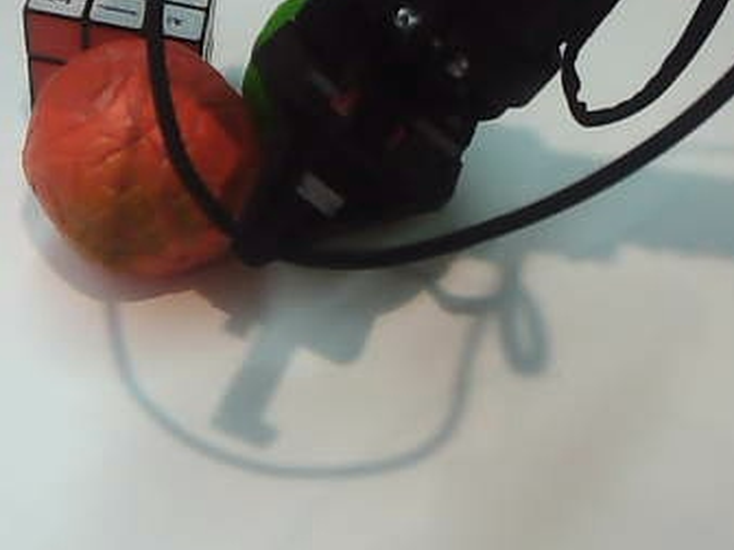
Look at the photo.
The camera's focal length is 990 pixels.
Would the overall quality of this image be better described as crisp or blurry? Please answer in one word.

Blurry

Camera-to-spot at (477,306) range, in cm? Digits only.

36.8

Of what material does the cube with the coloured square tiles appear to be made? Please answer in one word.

Plastic

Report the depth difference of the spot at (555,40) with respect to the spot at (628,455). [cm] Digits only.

-8.9

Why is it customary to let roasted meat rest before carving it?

Resting helps the meat retain its juices when it is carved.

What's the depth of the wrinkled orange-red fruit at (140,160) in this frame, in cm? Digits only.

29.9

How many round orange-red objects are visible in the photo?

One round object

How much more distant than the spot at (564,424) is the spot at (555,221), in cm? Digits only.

6.7

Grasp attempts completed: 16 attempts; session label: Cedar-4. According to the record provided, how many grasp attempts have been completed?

16 attempts

